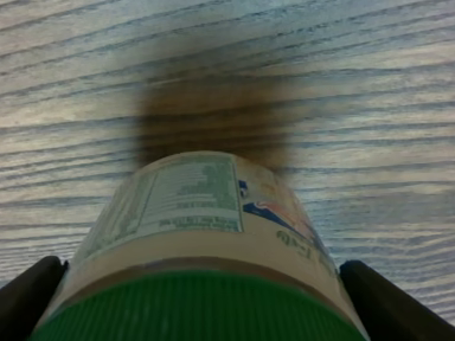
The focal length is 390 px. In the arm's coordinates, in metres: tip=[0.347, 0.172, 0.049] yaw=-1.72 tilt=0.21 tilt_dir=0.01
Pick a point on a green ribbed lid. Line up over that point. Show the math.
Green ribbed lid: pixel (198, 310)
Going straight down, the gripper lands at: (220, 196)
Error right in the picture ≈ -0.002 m
Error up in the picture ≈ 0.017 m, after correcting for the viewing angle (in raw pixels, the point is below the landing spot)
Picture right, in the arm's axes = (cos(yaw), sin(yaw)) = (cos(-1.72), sin(-1.72)) = (-0.149, -0.989)
Picture up, in the arm's axes = (-sin(yaw), cos(yaw)) = (0.989, -0.149)
Move = error right * picture right + error up * picture up = -0.002 * (-0.149, -0.989) + 0.017 * (0.989, -0.149) = (0.017, -0.001) m
Target = tip + move = (0.347, 0.172) + (0.017, -0.001) = (0.364, 0.171) m
Distance to move = sqrt(0.017^2 + (-0.001)^2) = 0.017 m
Lined up before the move (within 0.02 m)? 0.017 < 0.02, so yes
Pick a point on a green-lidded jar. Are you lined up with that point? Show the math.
Green-lidded jar: pixel (200, 275)
Going straight down, the gripper lands at: (220, 196)
Error right in the picture ≈ -0.001 m
Error up in the picture ≈ 0.020 m, after correcting for the viewing angle (in raw pixels, the point is below the landing spot)
Picture right, in the arm's axes = (cos(yaw), sin(yaw)) = (cos(-1.72), sin(-1.72)) = (-0.149, -0.989)
Picture up, in the arm's axes = (-sin(yaw), cos(yaw)) = (0.989, -0.149)
Move = error right * picture right + error up * picture up = -0.001 * (-0.149, -0.989) + 0.020 * (0.989, -0.149) = (0.020, -0.002) m
Target = tip + move = (0.347, 0.172) + (0.020, -0.002) = (0.367, 0.170) m
Distance to move = sqrt(0.020^2 + (-0.002)^2) = 0.02010 m
Lined up (within 0.02 m)? 0.02010 >= 0.02, so no
